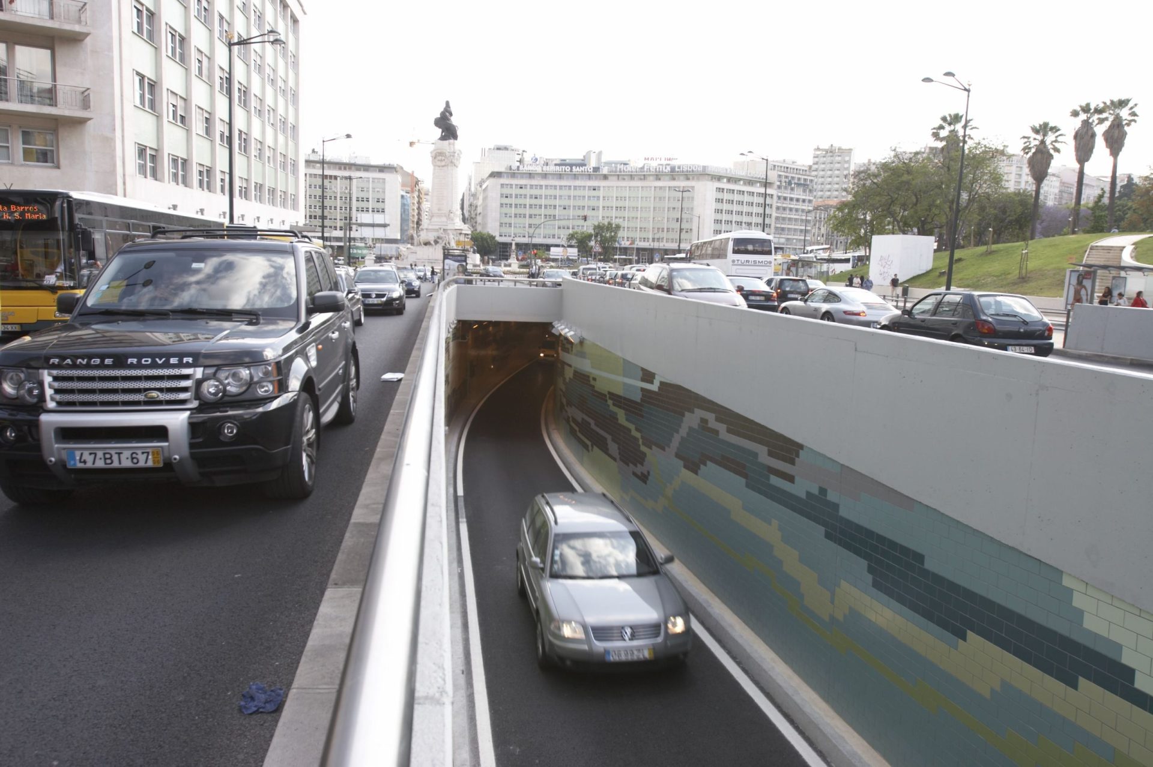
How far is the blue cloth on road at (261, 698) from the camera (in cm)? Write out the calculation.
Opposite edges: (240, 698), (283, 698)
Real span ≈ 17.6 cm
Span in the image = 283 - 240 = 43 px
Focal length ≈ 800 px
Distance from the camera = focal length * real span / span in the image = 800 * 17.6 / 43 = 327.4 cm
